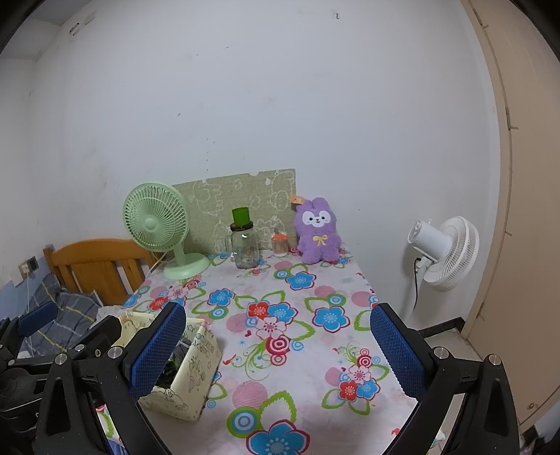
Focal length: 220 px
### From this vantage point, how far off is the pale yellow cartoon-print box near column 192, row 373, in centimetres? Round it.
About 24 cm from the camera.

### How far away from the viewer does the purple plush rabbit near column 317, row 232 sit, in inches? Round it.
27 in.

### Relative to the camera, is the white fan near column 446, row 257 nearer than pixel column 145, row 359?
no

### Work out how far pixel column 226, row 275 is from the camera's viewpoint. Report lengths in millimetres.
Maybe 660 mm.

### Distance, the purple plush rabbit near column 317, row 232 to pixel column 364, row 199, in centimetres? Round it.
About 24 cm, straight-line.

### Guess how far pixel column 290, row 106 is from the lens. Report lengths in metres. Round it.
Roughly 0.67 m from the viewpoint.

